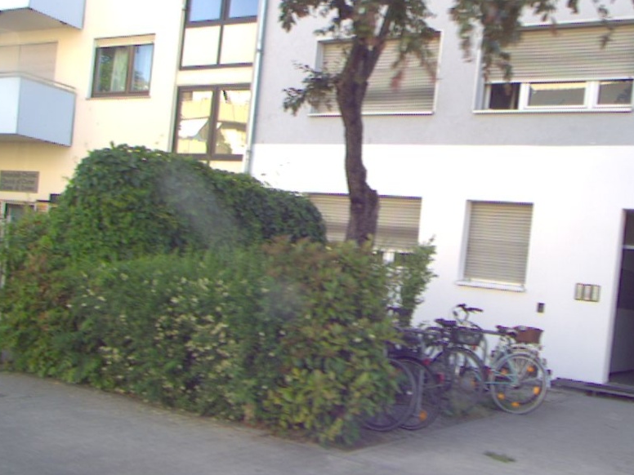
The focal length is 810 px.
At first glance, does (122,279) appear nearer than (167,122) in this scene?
Yes

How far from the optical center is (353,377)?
6570mm

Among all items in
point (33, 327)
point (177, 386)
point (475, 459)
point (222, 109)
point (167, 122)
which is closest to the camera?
point (475, 459)

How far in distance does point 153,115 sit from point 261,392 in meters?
12.6

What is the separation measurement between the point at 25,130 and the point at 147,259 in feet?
38.5

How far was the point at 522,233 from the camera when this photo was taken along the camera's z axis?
13.4m

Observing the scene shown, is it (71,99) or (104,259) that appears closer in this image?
(104,259)

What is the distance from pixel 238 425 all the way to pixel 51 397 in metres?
1.79

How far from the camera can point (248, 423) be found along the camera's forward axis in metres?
6.91

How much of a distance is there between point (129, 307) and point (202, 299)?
982 millimetres

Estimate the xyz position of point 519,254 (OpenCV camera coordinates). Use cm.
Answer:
(341, 27, 1336)

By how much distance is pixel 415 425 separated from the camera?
793 cm

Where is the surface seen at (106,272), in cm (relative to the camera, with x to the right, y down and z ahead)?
(-201, 33, 792)

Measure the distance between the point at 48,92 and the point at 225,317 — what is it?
1387 centimetres

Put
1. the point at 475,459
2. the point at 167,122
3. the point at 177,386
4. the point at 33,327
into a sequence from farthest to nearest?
the point at 167,122 → the point at 33,327 → the point at 177,386 → the point at 475,459

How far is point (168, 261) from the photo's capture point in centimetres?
877

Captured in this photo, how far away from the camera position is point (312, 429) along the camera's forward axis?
263 inches

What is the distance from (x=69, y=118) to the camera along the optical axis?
64.3ft

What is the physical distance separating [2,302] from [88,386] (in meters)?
1.43

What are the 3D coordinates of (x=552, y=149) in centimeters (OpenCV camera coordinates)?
(383, -137, 1298)

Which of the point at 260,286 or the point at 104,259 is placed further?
the point at 104,259

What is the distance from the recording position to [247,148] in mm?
16523

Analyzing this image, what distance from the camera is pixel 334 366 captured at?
658cm
